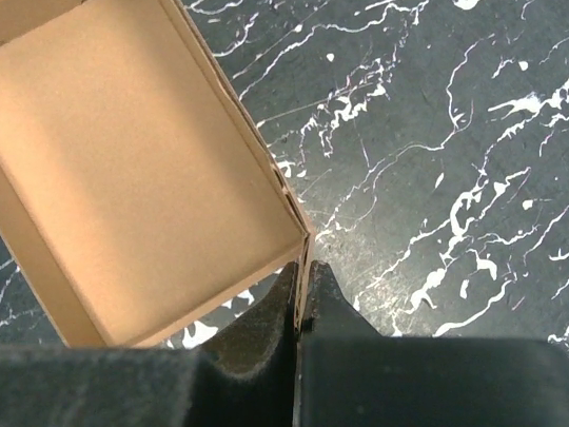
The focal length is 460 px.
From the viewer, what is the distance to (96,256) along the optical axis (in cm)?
27.2

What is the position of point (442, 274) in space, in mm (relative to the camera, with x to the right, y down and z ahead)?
(97, 38, 274)

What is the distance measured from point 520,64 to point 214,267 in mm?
231

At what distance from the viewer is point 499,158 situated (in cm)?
27.8

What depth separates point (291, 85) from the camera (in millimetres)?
283

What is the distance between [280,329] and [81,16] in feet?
0.875

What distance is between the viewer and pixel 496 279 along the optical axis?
0.273m

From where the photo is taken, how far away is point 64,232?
0.273 meters

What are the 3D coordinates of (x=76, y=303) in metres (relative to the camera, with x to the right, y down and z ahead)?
(-0.116, 0.050, 0.267)

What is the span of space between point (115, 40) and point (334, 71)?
0.431 feet

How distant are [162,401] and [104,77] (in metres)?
0.281

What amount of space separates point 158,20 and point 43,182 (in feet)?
0.381

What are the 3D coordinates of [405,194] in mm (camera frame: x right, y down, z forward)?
(75, -12, 277)

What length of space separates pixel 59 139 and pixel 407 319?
0.758 feet

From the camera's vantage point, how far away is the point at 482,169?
10.94 inches

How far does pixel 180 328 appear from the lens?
0.262 metres

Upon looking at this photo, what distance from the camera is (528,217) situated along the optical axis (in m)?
0.275

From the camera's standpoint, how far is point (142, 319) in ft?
0.883
